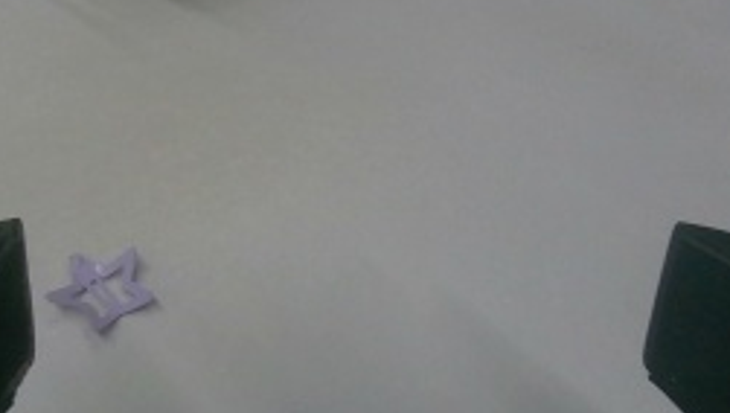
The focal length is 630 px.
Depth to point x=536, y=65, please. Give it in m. 0.286
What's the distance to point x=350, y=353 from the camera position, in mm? 168
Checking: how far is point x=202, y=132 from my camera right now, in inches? 8.9
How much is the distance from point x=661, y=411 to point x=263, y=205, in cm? 12.3
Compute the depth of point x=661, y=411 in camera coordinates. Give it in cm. 16.9
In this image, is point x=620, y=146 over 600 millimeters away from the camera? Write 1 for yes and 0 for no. 0
